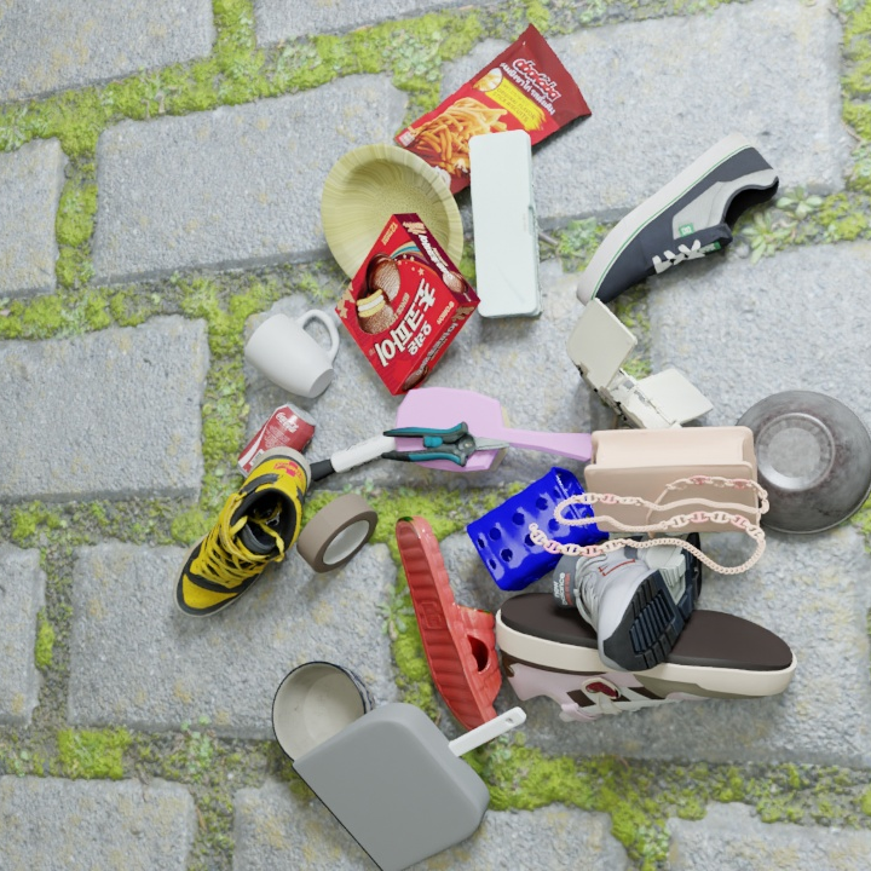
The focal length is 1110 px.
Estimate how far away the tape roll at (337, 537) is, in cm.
123.3
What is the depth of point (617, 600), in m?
1.008
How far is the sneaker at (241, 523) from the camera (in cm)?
124.3
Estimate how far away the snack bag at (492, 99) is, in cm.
127.1
